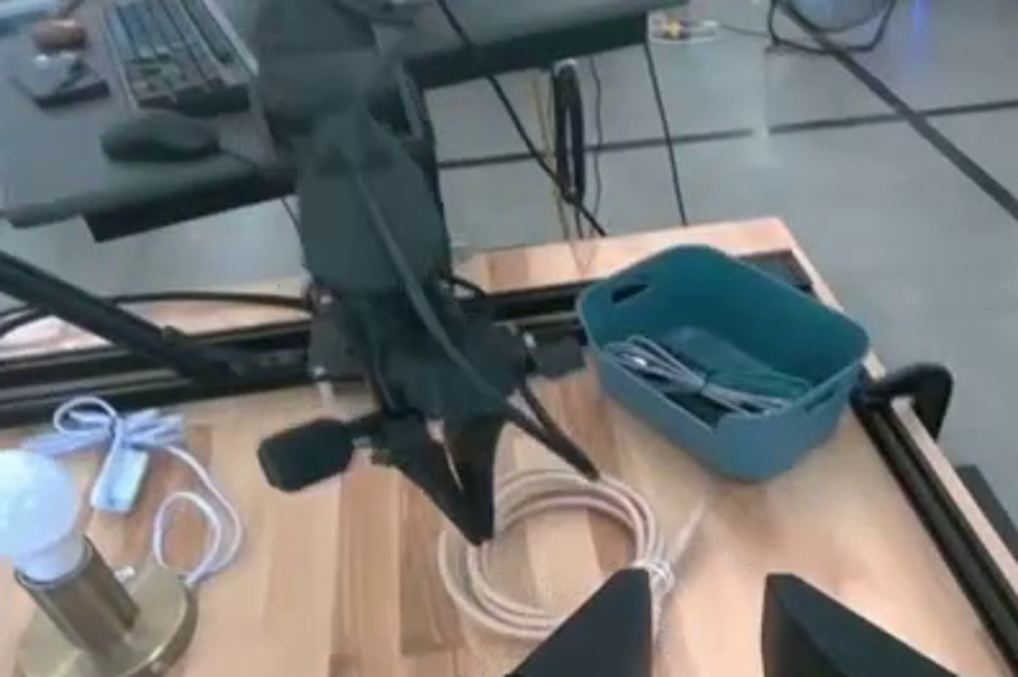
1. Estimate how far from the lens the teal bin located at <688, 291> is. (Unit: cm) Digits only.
70.5
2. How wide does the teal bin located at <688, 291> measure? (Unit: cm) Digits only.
22.0
